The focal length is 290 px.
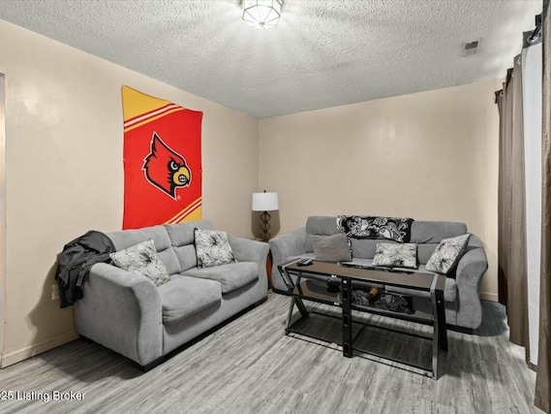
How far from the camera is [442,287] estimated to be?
2.14 metres

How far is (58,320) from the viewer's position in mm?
2631

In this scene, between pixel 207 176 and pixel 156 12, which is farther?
pixel 207 176

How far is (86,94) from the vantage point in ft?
9.21

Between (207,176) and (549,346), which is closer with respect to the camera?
(549,346)

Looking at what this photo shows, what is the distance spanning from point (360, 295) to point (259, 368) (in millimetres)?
1067

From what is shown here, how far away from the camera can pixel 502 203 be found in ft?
9.81

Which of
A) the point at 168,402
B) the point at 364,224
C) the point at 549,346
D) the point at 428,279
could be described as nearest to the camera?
the point at 549,346

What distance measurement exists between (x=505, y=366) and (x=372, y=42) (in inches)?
109

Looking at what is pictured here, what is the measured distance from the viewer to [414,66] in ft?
9.82

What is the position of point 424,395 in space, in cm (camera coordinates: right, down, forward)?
(95, 120, 184)

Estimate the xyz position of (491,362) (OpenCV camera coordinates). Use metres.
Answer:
(1.64, 1.17, 2.16)

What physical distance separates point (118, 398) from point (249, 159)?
363 cm

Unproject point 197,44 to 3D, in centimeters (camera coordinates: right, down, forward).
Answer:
(-68, -142, 260)

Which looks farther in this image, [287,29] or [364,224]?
[364,224]

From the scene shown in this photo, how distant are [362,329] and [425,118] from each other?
275 centimetres

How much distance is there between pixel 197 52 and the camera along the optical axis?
276 centimetres

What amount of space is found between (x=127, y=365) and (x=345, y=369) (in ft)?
5.44

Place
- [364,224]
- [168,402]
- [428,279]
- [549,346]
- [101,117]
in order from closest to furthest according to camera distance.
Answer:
[549,346], [168,402], [428,279], [101,117], [364,224]

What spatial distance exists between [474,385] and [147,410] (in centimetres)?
210

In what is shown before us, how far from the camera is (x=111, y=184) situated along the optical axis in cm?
301

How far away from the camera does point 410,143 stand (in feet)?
12.6

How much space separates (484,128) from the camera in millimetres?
3404
